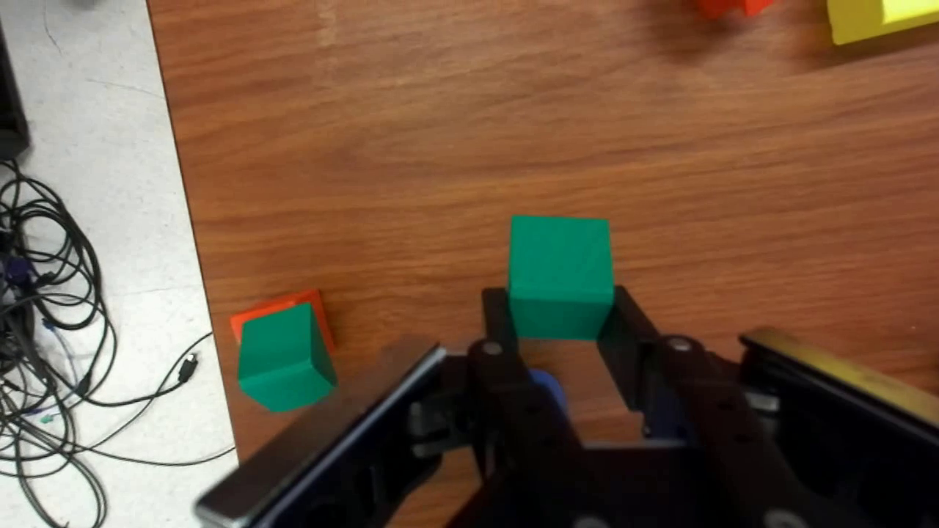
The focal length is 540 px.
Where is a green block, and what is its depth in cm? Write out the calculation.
Location: (559, 248)
Edges: (559, 338), (563, 218)
Span in pixels = √((563 − 559)² + (338 − 218)²) = 120 px
Physical span ≈ 4.2 cm
Depth = focal length × physical span / span in pixels = 540 × 4.2 / 120 = 18.9 cm
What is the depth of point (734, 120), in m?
0.230
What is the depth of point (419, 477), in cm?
11.8
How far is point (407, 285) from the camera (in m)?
0.254
